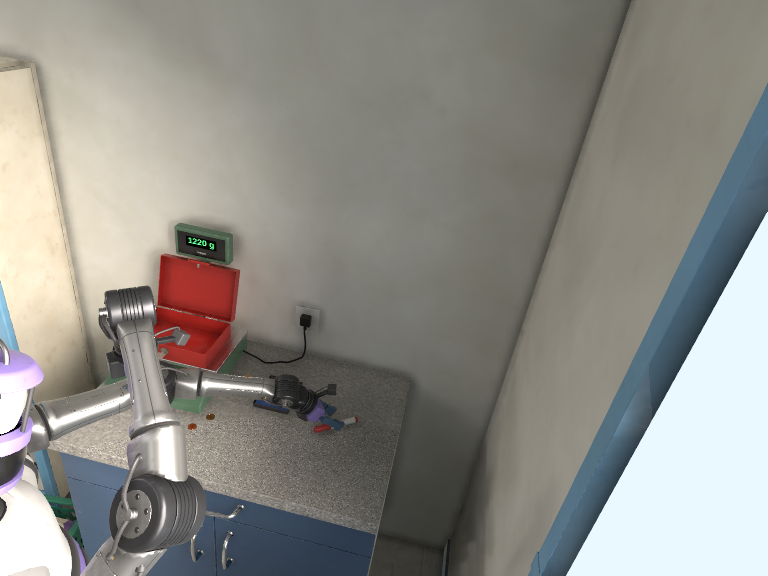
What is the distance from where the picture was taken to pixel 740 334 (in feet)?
1.585

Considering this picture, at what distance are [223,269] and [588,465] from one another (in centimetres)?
124.5

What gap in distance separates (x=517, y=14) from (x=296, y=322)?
1.105 metres

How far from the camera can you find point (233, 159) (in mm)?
1510

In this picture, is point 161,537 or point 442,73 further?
point 442,73

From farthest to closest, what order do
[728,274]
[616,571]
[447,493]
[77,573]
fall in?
[447,493] > [77,573] > [616,571] > [728,274]

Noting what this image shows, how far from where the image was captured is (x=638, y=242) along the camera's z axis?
800 mm

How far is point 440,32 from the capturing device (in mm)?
1251

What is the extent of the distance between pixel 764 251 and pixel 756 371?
112 millimetres

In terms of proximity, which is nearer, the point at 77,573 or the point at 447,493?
the point at 77,573

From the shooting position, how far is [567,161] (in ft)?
4.396

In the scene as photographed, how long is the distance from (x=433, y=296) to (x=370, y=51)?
717mm

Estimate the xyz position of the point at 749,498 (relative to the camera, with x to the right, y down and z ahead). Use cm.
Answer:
(29.9, 17.2, 42.4)

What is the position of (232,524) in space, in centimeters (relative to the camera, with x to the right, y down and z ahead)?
(-42.1, 65.7, 143.9)

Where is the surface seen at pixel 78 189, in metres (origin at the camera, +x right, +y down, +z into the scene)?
(-0.979, -0.316, 1.659)

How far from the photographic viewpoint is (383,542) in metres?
2.181

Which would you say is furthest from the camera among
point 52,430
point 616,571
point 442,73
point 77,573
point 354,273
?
point 354,273

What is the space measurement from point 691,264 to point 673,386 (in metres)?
0.145

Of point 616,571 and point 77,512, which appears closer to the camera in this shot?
point 616,571

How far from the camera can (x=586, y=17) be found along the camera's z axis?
46.50 inches

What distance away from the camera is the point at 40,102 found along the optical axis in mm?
1523

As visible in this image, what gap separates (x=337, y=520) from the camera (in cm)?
129.6

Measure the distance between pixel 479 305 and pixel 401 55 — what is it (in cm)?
74.4
